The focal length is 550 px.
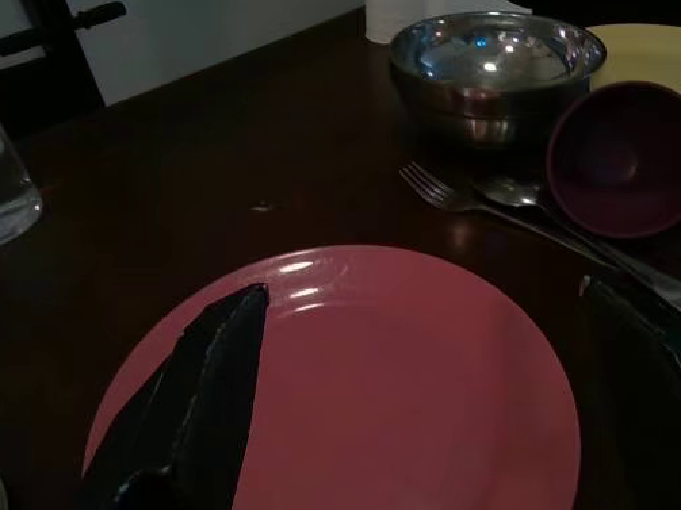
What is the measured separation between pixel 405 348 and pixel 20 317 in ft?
0.74

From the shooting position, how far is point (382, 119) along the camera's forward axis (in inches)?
19.18

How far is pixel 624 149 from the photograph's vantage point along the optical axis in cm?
35.7

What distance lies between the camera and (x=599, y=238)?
1.093ft

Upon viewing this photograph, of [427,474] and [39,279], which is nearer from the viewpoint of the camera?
[427,474]

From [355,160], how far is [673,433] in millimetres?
382

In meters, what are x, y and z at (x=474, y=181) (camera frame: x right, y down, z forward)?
(0.099, -0.054, 0.400)

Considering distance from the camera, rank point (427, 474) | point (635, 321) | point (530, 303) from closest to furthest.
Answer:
point (635, 321)
point (427, 474)
point (530, 303)

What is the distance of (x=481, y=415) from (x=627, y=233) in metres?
0.16

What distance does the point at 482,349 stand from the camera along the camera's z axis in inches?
10.76

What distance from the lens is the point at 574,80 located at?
14.35 inches

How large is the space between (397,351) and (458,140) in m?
0.19

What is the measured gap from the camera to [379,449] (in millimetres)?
246

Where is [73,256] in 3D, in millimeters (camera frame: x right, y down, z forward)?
(-175, 0, 377)

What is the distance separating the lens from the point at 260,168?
44.3 cm

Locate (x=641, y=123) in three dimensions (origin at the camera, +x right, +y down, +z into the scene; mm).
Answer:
(197, -86, 344)

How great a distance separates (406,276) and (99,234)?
22.1 centimetres

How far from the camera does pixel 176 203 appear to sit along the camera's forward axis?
0.41 metres

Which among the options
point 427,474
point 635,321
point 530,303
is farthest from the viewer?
point 530,303

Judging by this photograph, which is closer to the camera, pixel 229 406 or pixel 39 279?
pixel 229 406

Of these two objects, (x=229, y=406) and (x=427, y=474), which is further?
(x=427, y=474)

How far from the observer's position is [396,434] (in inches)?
9.83

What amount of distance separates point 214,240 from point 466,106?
194mm
